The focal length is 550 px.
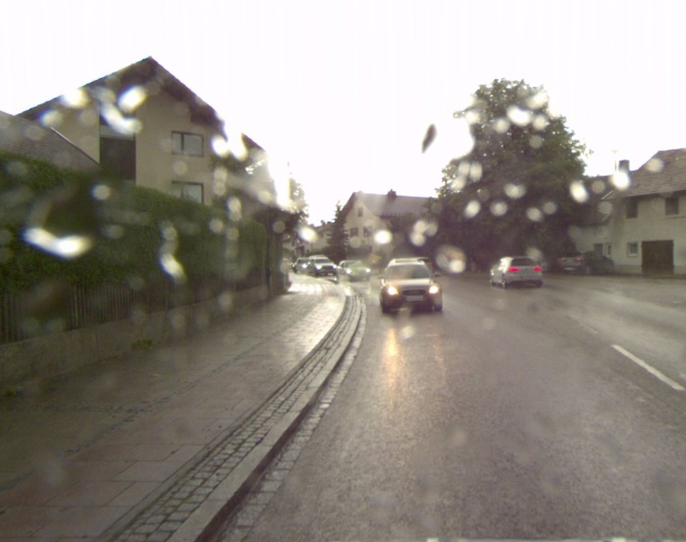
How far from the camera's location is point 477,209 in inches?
1600

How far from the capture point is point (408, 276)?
60.1 feet

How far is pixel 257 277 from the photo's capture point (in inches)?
728

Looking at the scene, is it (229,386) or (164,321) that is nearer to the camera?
(229,386)

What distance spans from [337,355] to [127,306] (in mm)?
3323

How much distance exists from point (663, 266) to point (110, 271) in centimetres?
3387

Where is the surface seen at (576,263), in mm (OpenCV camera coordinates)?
(15037, -519, 33223)

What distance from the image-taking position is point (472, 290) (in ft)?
80.8

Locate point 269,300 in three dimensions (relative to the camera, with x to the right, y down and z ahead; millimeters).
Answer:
(-2326, 1000, 19780)

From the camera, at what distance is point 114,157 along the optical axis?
107ft

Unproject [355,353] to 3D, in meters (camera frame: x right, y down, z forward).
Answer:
(0.31, 1.49, 10.05)

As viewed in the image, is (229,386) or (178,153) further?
(178,153)

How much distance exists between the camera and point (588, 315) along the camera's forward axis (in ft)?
44.6

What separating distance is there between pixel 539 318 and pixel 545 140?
107 feet

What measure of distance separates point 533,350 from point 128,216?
22.5ft

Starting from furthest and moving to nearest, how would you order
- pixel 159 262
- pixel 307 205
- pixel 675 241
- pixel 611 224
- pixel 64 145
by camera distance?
pixel 611 224 > pixel 675 241 > pixel 307 205 > pixel 64 145 > pixel 159 262

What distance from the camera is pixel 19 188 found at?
6899mm

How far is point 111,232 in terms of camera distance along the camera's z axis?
8640mm

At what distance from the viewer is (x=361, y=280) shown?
1496 inches

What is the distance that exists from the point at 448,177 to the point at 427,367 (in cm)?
3846

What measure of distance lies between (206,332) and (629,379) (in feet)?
27.7

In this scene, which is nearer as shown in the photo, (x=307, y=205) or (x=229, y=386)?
(x=229, y=386)

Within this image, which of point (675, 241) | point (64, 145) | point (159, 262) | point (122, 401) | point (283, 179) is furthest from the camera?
point (675, 241)
